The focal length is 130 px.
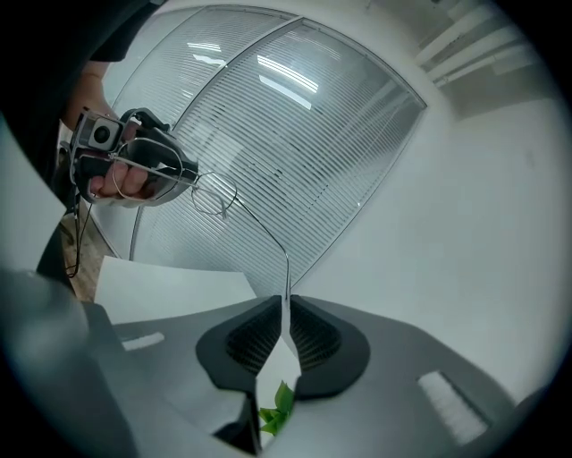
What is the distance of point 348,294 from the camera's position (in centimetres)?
55.0

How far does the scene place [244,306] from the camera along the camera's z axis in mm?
82

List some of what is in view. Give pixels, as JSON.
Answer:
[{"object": "lenses", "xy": [215, 196]}]

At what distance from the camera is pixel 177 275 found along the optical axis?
40.4 centimetres

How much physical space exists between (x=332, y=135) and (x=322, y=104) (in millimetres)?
172

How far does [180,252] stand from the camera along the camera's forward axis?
63.4cm

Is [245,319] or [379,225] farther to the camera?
[379,225]

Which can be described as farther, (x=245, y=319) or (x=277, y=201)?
(x=277, y=201)

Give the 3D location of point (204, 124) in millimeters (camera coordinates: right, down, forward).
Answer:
(-418, -527, 522)

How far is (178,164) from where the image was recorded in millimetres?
98

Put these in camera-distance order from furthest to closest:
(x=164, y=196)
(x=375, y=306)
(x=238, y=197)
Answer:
1. (x=238, y=197)
2. (x=375, y=306)
3. (x=164, y=196)

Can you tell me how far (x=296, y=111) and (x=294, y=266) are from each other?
761 mm

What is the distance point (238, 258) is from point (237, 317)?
63.7 centimetres

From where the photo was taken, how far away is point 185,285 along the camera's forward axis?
1.311 feet

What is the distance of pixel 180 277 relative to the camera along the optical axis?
410 millimetres

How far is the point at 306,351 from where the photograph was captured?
0.076 metres

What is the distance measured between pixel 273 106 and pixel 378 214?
70.6 centimetres

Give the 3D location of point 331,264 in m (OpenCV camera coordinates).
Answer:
(0.211, 0.169, 0.615)
